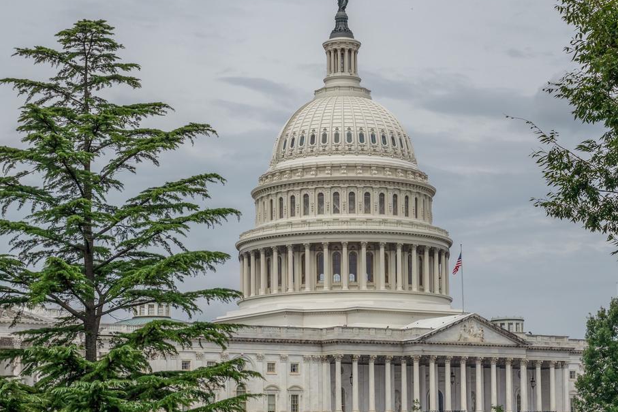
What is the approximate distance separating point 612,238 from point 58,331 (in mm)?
18086

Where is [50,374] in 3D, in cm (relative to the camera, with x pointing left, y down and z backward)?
(792, 519, -4037)

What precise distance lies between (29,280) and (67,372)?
315cm

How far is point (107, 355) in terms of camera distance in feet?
131

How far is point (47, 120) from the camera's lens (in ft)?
137

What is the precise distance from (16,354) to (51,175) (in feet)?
19.5

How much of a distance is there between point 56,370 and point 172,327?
3.72 m

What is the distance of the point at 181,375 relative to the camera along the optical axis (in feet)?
133

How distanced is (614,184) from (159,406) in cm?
1467

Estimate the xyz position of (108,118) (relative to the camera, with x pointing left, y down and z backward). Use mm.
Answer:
(6527, -2864, -42905)

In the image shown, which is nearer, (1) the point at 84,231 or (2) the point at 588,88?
(2) the point at 588,88

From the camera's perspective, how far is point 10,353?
41324mm

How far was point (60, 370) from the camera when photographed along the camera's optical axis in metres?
40.2

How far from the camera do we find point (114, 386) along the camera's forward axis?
38831 mm

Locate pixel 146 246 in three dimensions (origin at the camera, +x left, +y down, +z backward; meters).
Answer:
(5.33, 1.32, -43.02)

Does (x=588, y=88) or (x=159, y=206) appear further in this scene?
(x=159, y=206)

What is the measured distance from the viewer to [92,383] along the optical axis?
38.0 m

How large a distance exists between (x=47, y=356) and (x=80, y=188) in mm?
6708

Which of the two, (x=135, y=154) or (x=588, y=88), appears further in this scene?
(x=135, y=154)

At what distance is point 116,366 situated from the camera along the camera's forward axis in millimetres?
39745

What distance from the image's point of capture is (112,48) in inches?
1753
